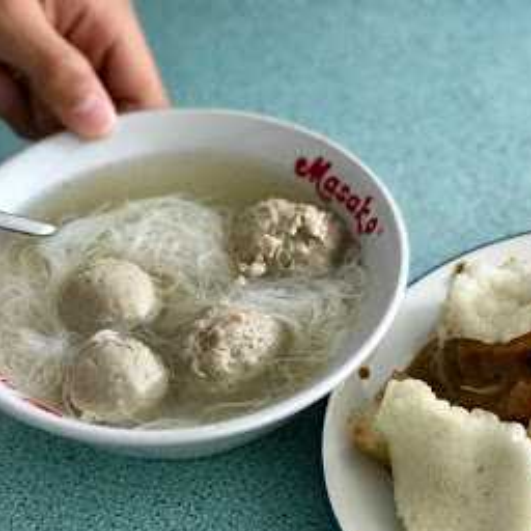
Prompt: Depth to the meatball at <287, 239>, please. Use centimetres. Number only.
Response: 65.1

Prompt: What is the longest dimension of the meatball at <287, 239> in centimetres? Number only.
Response: 4.1

Prompt: Need the farther of the white bowl and the white cracker at <463, 488> from the camera.
Response: white bowl

Prompt: What's the length of the vector from the meatball at <287, 239> to the white bowl at <142, 144> in centimetres? Number only.
Response: 8.1

